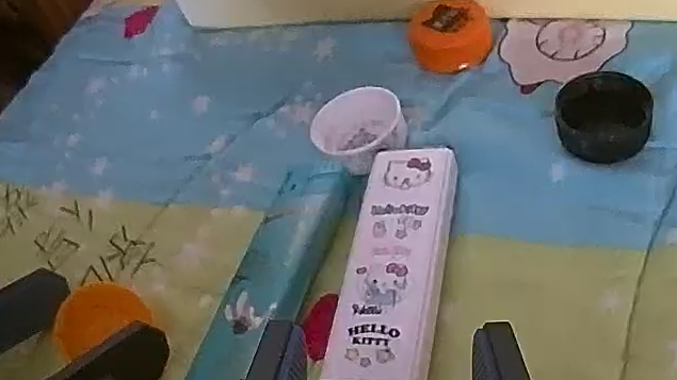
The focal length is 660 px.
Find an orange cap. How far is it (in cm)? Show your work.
Location: (450, 34)
Opposite edges: (408, 35), (492, 35)
Size in the image = 492 - 408 = 84 px
Physical size: about 3.0 cm
Depth = focal length * physical size / size in the image = 660 * 3.0 / 84 = 23.6 cm
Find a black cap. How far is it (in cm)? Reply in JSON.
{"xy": [605, 111], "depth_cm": 19.2}
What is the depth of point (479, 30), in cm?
23.0
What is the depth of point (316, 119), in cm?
22.0
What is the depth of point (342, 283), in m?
0.173
